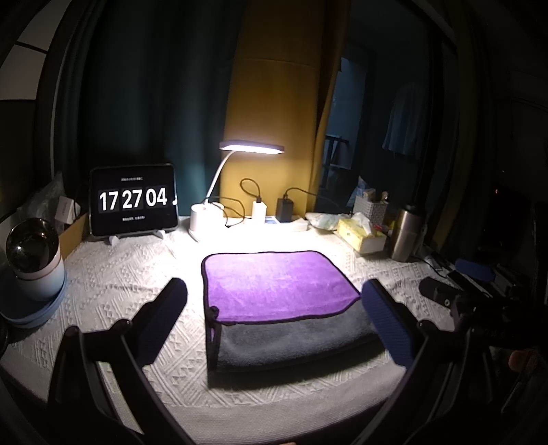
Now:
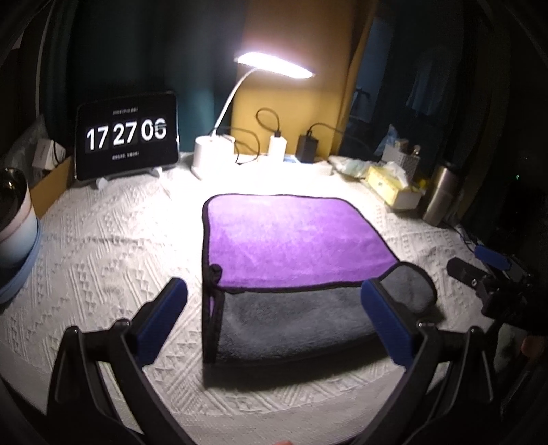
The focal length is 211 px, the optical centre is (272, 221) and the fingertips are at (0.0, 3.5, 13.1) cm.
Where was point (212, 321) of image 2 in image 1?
[213, 343]
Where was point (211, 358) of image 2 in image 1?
[213, 366]
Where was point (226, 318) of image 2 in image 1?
[223, 340]
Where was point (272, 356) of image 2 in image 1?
[255, 363]
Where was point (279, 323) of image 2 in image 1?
[262, 344]
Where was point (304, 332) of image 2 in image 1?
[279, 348]
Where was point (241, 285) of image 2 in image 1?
[233, 320]
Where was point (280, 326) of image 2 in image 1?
[262, 345]
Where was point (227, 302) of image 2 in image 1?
[223, 331]
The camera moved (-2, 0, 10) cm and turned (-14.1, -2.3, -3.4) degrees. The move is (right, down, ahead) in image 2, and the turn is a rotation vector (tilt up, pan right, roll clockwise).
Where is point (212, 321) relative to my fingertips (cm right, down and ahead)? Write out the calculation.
In image 1: (213, 343)
Lens distortion: too large to triangulate
Depth by eye ~ 17.0 cm
Right of the camera ~ -5.4 cm
Down from the camera ~ 9.1 cm
From the fingertips = (right, down, depth) - fingertips = (-5.4, 9.1, 17.0) - (0.0, 3.5, 13.1) = (-5.4, 5.6, 3.9) cm
Is that point where the fingertips would close? no
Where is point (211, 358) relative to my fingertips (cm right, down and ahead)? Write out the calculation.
In image 1: (213, 366)
Lens distortion: too large to triangulate
Depth by eye ~ 14.7 cm
Right of the camera ~ -5.3 cm
Down from the camera ~ 11.8 cm
From the fingertips = (right, down, depth) - fingertips = (-5.3, 11.8, 14.7) - (0.0, 3.5, 13.1) = (-5.3, 8.3, 1.6) cm
Is that point where the fingertips would close? no
